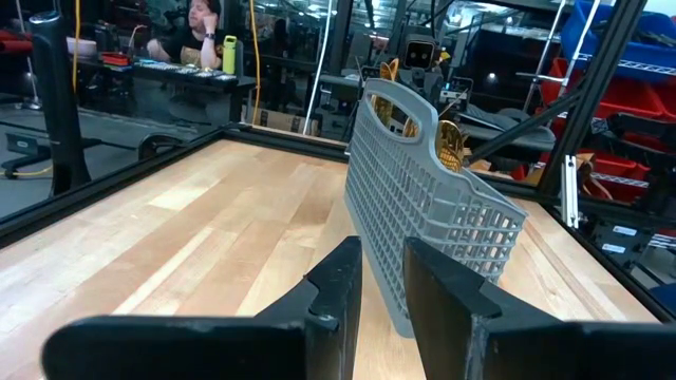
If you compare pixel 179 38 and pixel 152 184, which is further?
pixel 179 38

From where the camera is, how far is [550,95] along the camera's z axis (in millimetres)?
2108

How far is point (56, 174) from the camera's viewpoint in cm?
192.9

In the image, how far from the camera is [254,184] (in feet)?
1.877

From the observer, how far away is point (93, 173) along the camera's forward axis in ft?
7.736

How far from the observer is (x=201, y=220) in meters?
0.440

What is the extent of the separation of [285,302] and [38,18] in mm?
2299

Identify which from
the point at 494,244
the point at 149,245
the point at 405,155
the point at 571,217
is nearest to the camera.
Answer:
the point at 494,244

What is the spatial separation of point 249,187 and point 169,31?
8.159ft

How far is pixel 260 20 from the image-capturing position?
3.157m

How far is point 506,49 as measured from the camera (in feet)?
9.896

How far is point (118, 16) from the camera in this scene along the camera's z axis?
2.944 metres

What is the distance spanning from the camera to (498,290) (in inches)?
2.66

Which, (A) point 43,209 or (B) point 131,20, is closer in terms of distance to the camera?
(A) point 43,209

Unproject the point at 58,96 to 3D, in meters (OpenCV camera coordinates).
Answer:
(-1.468, -0.503, 1.757)

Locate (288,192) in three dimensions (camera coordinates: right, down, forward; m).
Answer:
(-0.086, -0.001, 0.564)

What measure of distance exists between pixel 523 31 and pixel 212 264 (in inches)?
136.35

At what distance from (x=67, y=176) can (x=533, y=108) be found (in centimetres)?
301.7

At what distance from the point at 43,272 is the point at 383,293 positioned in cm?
32.2

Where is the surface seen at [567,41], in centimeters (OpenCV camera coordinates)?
(140.0, -93.7, 208.8)

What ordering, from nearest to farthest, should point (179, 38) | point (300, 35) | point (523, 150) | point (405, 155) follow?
1. point (405, 155)
2. point (523, 150)
3. point (179, 38)
4. point (300, 35)

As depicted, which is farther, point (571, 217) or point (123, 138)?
point (123, 138)

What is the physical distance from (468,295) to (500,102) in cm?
347.8
